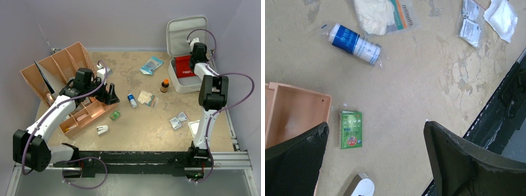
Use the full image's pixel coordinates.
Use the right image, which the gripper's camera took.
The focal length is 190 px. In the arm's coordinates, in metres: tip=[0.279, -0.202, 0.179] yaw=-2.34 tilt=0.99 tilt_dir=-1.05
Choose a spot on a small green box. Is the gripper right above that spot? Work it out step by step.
Small green box: pixel (351, 129)
Where the gripper would land: (346, 119)
Error right in the picture: about 0.009 m
Error up in the picture: about -0.015 m
Picture right, in the arm's axes = (cos(yaw), sin(yaw)) = (cos(-2.34), sin(-2.34)) = (-0.696, -0.718)
Picture up, in the arm's axes = (-sin(yaw), cos(yaw)) = (0.718, -0.696)
Move = error right * picture right + error up * picture up = 0.009 * (-0.696, -0.718) + (-0.015) * (0.718, -0.696) = (-0.017, 0.004) m
Goal = tip + move = (0.279, -0.202) + (-0.017, 0.004) = (0.262, -0.198) m
Distance to move = sqrt((-0.017)^2 + 0.004^2) = 0.017 m
Lined up (within 0.02 m)? 0.017 < 0.02, so yes
